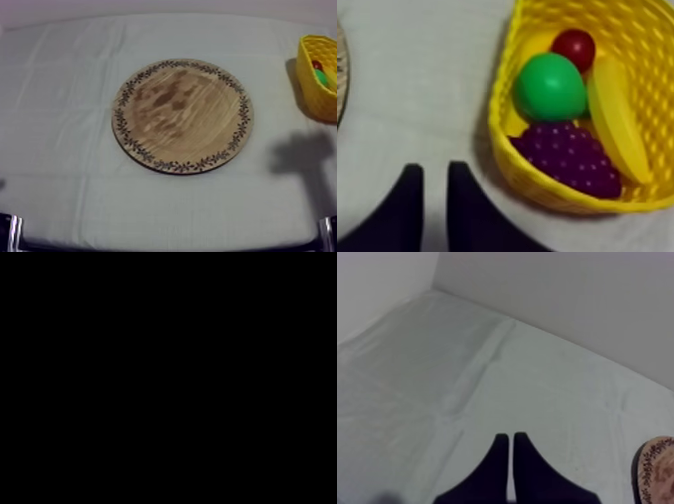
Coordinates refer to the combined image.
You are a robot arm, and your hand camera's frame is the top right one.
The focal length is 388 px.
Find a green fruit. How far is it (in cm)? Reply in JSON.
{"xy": [550, 87], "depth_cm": 32.5}
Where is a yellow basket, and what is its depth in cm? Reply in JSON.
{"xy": [662, 31], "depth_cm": 33.5}
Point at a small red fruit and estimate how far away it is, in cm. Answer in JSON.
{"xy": [575, 47], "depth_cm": 35.8}
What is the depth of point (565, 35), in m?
0.364
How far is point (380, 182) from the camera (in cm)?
33.1
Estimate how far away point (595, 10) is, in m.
0.373
